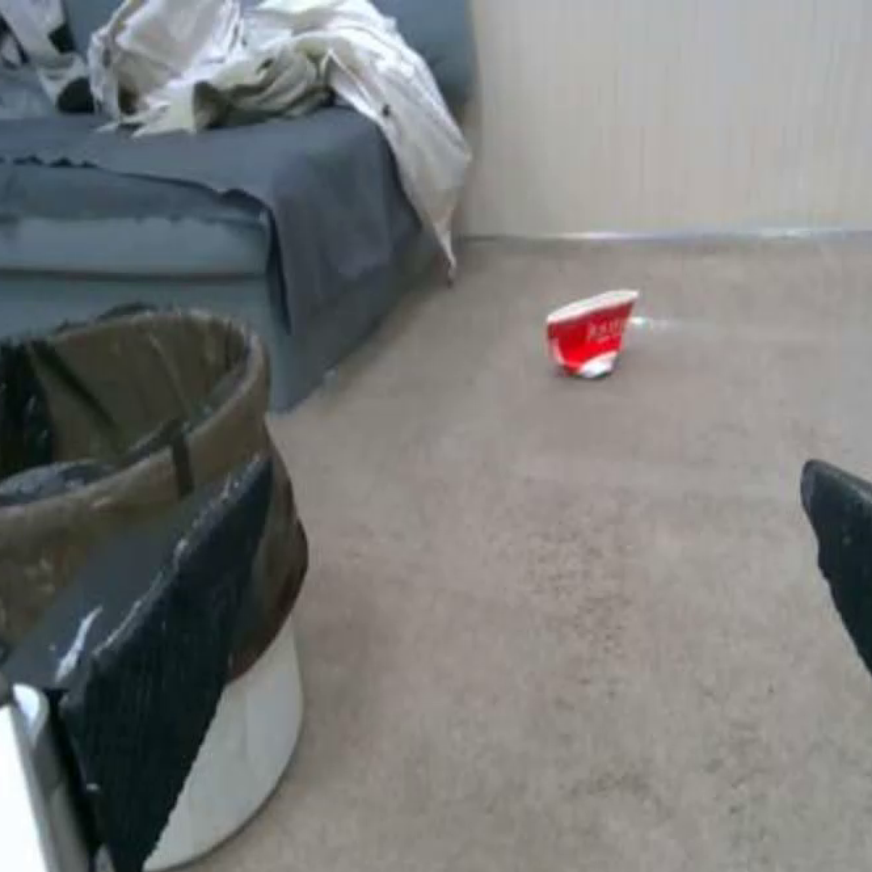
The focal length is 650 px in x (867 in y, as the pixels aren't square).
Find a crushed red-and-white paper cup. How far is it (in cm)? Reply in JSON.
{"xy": [584, 329], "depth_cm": 95.0}
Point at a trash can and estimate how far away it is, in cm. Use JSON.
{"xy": [95, 430], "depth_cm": 52.5}
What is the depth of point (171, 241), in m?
0.892
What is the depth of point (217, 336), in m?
0.501
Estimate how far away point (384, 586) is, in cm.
66.3
